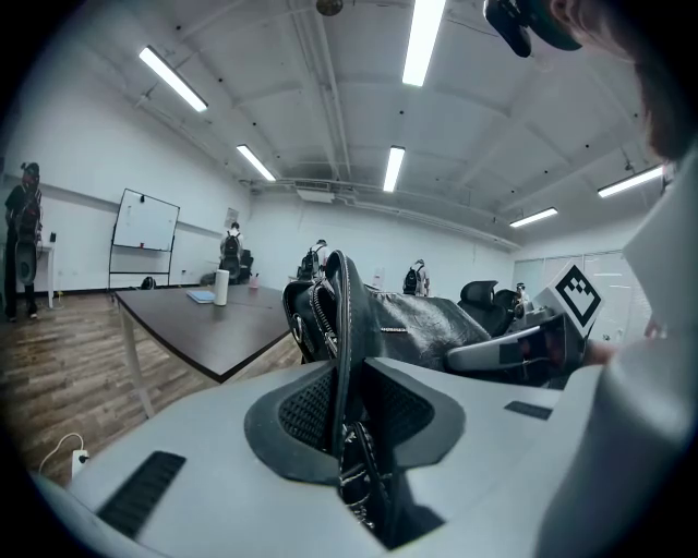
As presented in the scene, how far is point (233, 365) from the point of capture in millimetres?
338

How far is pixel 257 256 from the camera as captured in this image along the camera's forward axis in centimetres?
463.2

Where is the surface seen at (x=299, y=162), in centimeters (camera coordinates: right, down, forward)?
(-126.6, -288.6, 352.2)

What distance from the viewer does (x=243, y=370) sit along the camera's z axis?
36.4 centimetres

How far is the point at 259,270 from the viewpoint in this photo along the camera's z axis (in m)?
4.612

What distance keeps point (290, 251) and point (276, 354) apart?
3441 millimetres

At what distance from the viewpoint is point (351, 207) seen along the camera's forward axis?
178.35 inches

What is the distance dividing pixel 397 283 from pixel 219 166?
5634 mm

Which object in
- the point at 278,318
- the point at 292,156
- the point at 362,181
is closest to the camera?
the point at 278,318

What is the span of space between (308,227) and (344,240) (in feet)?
3.743

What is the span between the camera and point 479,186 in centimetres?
320.2

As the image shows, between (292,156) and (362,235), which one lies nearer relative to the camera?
(292,156)

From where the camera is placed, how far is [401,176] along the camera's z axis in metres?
3.705

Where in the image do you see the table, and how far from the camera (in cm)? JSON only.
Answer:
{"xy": [217, 322], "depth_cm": 53.3}

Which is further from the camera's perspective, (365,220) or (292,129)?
(365,220)

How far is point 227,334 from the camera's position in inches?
18.76

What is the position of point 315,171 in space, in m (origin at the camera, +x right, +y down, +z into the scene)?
(-0.910, -2.830, 3.867)

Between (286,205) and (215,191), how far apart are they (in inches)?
80.86
